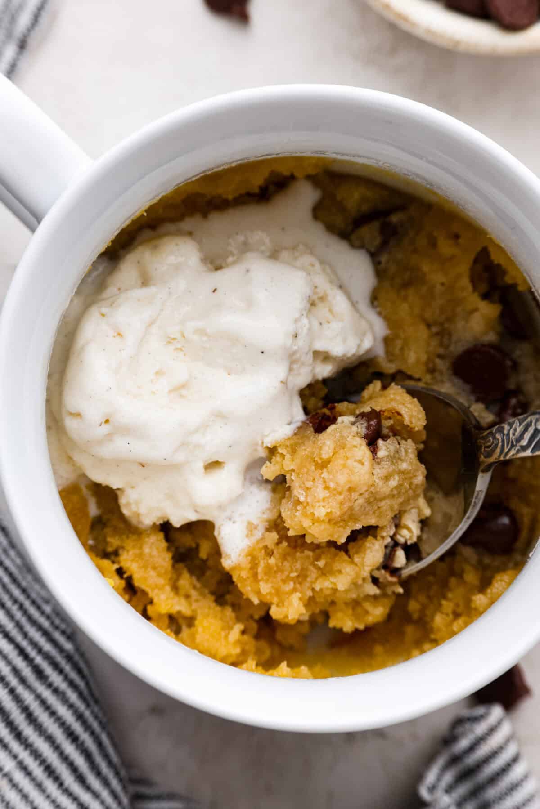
Does the gap between the lens and the vanilla ice cream scoop at pixel <202, 375> exceed 42 cm?
Nope.
If I drew a straight line from the spot at <112, 546> to the vanilla ice cream scoop at pixel <202, 375>, how long would it be in cm?
3.3 cm.
From the camera's point of view, is the chocolate chip at pixel <484, 370> more than 10 cm away?
Yep.
